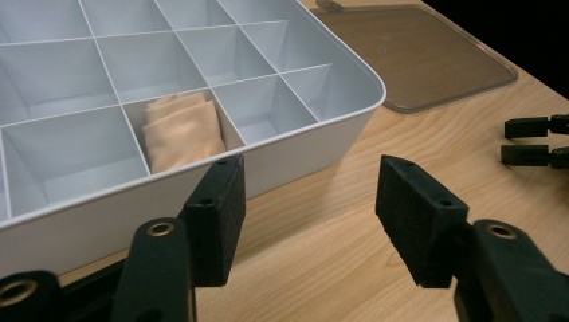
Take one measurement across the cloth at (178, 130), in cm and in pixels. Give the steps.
Real size ~ 4.9 cm
Endpoints: (146, 138), (217, 121)
Size in pixels = sqrt((217 - 146)**2 + (138 - 121)**2) = 73 px
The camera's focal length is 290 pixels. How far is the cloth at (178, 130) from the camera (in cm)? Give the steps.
Depth = focal length * real size / size in pixels = 290 * 4.9 / 73 = 19.5 cm
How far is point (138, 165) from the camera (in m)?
0.22
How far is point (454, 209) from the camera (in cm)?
6.8
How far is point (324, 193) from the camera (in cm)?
25.1
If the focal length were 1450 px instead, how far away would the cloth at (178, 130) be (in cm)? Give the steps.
Depth = focal length * real size / size in pixels = 1450 * 4.9 / 73 = 97.3 cm
